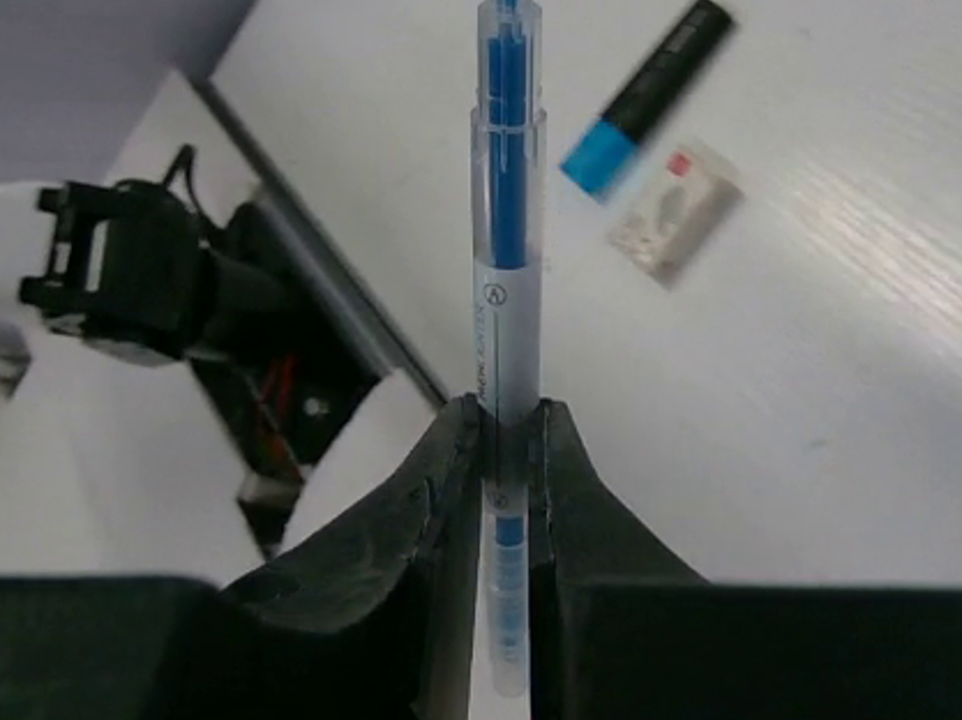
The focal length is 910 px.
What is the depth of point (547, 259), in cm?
45.0
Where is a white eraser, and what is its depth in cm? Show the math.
Location: (690, 195)
Edges: (647, 185), (706, 233)
Size in pixels = √((706 − 647)² + (233 − 185)²) = 76 px
True size ≈ 3.4 cm
Distance from the camera = focal length × true size / size in pixels = 910 × 3.4 / 76 = 40.7 cm
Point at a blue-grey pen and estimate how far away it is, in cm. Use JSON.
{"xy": [510, 116], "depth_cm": 11.5}
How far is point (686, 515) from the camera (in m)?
0.371
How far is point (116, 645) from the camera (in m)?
0.032
